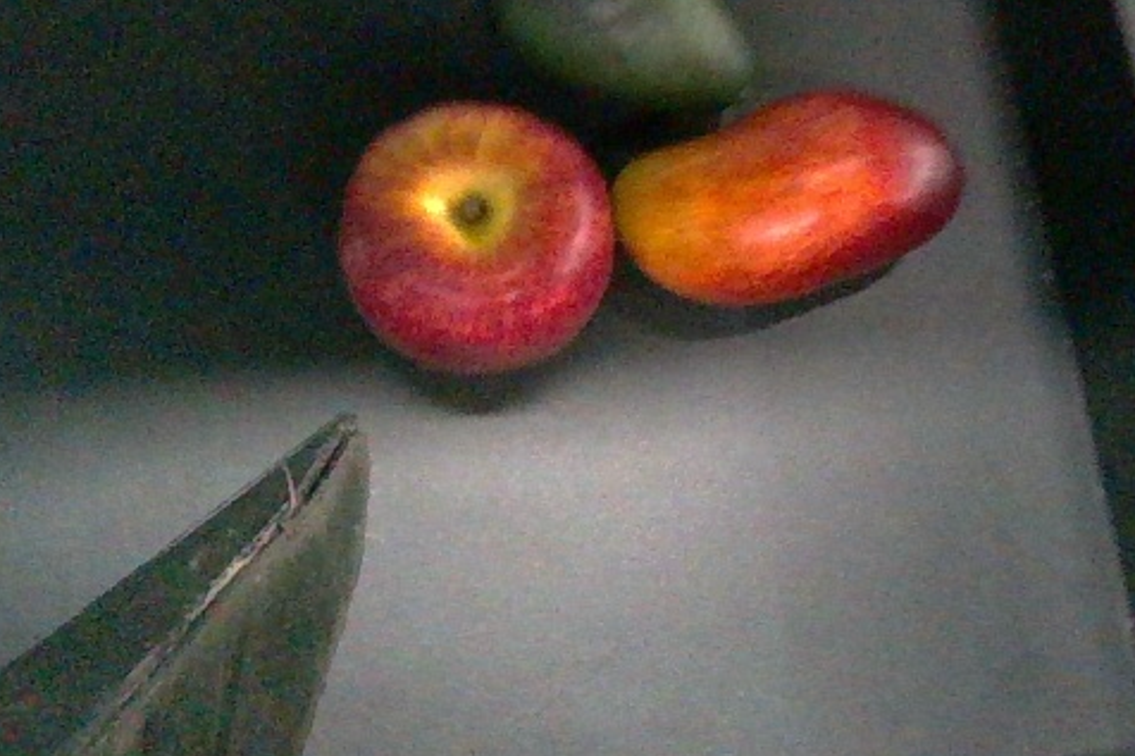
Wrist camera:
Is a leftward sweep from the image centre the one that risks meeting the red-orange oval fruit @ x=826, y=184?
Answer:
no
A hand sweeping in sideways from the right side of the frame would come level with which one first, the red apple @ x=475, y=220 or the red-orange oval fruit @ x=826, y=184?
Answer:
the red-orange oval fruit
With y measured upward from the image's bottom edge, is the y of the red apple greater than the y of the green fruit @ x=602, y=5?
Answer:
no
